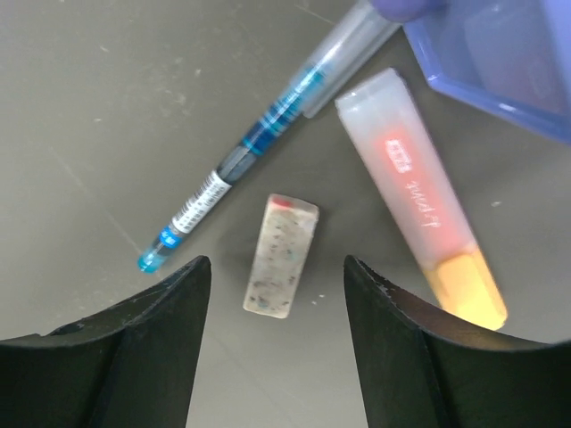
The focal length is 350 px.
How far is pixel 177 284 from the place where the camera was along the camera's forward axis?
0.352 feet

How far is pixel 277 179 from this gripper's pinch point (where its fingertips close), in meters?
0.036

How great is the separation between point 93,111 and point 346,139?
0.099 m

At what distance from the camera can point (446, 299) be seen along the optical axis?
5.63 inches

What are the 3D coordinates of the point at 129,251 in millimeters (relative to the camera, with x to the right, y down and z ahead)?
(-72, 16, 161)

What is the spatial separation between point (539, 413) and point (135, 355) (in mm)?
71

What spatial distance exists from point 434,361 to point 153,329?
0.063 metres

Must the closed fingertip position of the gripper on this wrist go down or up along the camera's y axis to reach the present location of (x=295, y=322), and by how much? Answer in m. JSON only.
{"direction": "down", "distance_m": 0.032}

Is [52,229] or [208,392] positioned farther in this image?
[208,392]

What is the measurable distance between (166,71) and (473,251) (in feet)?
0.444

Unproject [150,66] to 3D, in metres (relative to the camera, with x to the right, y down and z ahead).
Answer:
(-0.049, -0.055, 0.127)

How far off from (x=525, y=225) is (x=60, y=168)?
0.195 meters

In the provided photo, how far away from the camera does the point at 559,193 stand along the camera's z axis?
0.135 meters

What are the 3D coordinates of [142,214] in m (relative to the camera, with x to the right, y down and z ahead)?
(-0.063, -0.001, 0.153)

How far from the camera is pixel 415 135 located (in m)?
0.120

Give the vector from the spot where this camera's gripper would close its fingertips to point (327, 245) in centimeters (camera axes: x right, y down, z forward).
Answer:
(2.2, -0.8, 0.3)

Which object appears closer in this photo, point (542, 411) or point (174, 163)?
point (542, 411)

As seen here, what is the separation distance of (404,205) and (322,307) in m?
0.065

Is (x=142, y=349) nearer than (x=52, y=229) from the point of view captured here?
Yes

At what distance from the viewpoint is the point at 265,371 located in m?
0.187

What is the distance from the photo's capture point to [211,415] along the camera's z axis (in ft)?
0.676

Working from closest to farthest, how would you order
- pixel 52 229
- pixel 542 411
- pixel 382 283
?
pixel 542 411 < pixel 382 283 < pixel 52 229

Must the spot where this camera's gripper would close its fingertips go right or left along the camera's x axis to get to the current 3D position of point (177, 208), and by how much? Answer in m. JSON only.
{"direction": "left", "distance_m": 0.043}

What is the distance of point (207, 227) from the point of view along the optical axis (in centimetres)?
15.3

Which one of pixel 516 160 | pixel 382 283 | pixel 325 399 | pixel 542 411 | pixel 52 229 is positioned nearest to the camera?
pixel 542 411

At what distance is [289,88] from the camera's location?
0.121 metres

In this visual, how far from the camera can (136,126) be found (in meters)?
0.137
